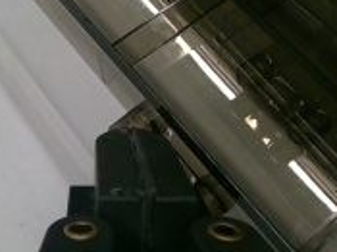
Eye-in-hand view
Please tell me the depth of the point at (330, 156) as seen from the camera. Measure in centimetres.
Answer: 16.1 cm
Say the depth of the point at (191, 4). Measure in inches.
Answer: 7.4 in
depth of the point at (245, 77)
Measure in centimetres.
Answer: 17.5 cm
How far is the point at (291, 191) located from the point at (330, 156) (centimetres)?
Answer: 1.9 cm
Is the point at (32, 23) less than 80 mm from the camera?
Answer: no
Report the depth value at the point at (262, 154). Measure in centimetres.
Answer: 16.4 cm
